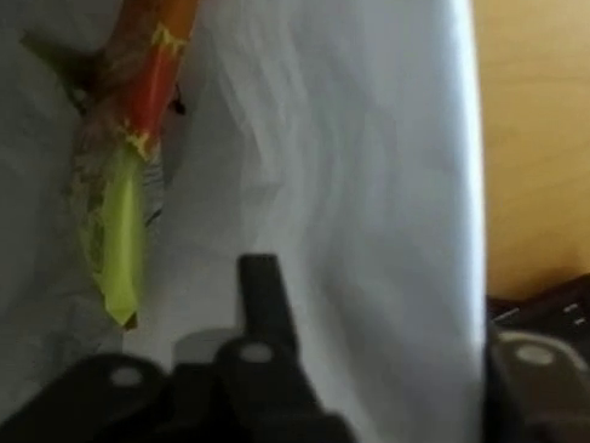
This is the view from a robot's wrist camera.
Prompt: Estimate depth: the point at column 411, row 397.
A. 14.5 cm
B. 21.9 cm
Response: A

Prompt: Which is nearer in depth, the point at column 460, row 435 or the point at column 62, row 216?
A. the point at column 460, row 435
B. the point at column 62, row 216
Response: A

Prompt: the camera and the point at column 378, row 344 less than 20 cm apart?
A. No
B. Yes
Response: B

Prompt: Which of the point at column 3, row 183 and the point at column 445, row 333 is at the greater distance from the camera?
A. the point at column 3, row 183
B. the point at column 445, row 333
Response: A

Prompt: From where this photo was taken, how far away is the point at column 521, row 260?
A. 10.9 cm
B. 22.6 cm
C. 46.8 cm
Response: C

